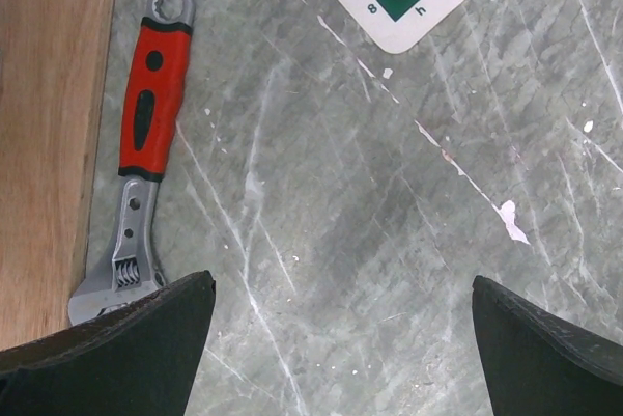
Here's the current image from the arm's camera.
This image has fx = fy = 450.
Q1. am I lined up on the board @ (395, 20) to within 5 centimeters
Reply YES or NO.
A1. YES

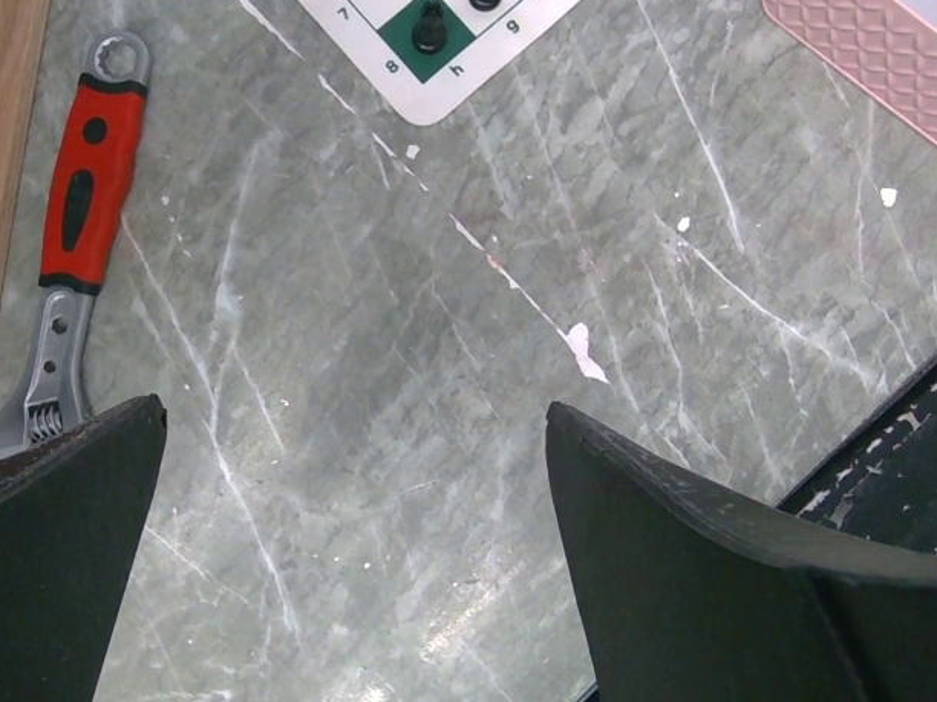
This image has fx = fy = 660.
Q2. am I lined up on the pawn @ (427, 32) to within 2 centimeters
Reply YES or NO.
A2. NO

